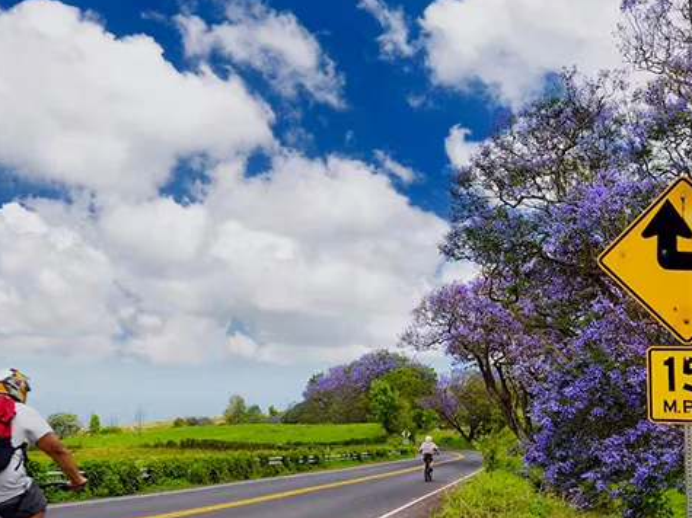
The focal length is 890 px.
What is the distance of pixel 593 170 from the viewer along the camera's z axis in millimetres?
19800

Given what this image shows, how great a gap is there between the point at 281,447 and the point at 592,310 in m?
49.2

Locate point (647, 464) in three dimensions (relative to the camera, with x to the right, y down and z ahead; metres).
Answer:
(3.80, 2.61, 11.30)

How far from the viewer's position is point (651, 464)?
11.2 meters

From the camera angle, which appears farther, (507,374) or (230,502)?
(507,374)

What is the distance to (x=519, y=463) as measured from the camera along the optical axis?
27423 millimetres

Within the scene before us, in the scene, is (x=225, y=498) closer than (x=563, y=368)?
No

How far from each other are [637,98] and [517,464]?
13484mm

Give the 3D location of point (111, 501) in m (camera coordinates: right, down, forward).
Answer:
(-5.97, 6.17, 22.34)

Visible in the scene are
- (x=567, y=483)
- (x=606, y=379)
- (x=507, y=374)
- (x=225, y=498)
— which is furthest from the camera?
(x=507, y=374)

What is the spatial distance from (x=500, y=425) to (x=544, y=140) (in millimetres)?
43004

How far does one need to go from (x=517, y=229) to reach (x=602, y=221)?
4.88 meters

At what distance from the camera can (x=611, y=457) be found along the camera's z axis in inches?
472

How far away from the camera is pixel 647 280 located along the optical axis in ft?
24.3

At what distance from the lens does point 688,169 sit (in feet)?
51.8

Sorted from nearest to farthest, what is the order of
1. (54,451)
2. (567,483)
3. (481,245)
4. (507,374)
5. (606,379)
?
(54,451) → (606,379) → (567,483) → (481,245) → (507,374)

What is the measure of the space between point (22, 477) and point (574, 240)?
1112 cm

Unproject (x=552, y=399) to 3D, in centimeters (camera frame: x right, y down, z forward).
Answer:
(317, 217, 1376)

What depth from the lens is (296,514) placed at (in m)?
19.8

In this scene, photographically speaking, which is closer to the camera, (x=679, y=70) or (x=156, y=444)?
(x=679, y=70)

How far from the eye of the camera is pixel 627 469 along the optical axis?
39.2ft

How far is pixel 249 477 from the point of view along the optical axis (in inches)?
1539

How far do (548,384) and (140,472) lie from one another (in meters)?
17.6
